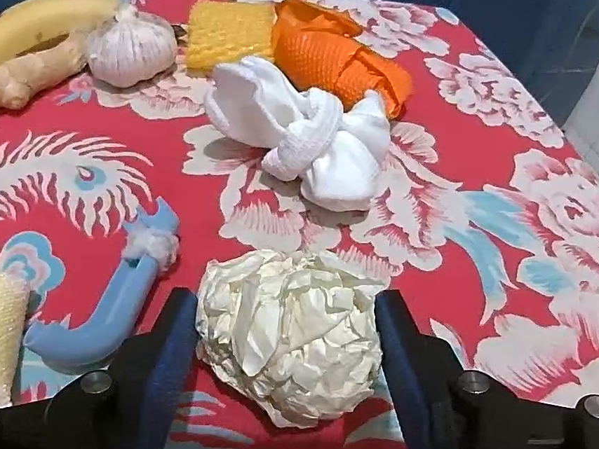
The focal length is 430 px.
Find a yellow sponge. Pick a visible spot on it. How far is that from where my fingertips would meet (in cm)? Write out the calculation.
Where the fingertips would meet: at (289, 299), depth ≈ 13.1 cm
Yellow sponge: at (222, 36), depth ≈ 24.8 cm
Ahead = object depth - fingertip depth = 24.8 - 13.1 = 11.7 cm
Right of the fingertips ≈ -4.0 cm
Down from the fingertips ≈ -12.6 cm
Distance = sqrt(ahead^2 + right^2 + down^2) = sqrt(11.7^2 + (-4.0)^2 + (-12.6)^2) = 17.7 cm
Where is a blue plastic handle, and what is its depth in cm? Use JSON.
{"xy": [111, 318], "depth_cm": 13.2}
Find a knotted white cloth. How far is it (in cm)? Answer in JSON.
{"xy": [299, 128], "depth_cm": 17.5}
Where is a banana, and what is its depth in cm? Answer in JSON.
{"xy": [19, 36], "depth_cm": 22.4}
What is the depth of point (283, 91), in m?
0.175
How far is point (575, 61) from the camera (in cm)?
96.8
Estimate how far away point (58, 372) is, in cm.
12.5
